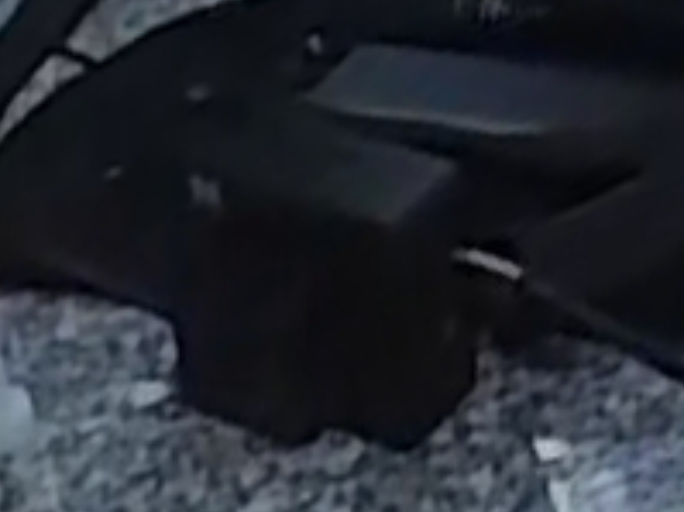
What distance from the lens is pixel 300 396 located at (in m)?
0.582

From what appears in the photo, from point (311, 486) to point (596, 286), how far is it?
0.085 meters

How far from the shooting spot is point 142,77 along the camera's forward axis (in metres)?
0.706

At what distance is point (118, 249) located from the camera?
62.0 centimetres

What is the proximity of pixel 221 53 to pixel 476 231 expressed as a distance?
0.492 feet

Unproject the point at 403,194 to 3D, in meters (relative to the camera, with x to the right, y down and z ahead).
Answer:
(0.015, -0.015, 0.554)

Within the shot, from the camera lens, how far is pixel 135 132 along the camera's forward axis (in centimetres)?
66.6

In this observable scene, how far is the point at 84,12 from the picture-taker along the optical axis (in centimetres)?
76.9

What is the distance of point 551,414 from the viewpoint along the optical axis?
23.32 inches

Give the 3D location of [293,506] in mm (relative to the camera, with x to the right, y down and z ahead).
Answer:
(-12, 61, 570)

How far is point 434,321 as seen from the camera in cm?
57.9

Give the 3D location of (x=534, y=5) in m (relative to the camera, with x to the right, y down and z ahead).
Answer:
(0.054, -0.071, 0.668)

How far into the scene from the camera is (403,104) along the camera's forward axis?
24.57 inches

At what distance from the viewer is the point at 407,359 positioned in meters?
0.577
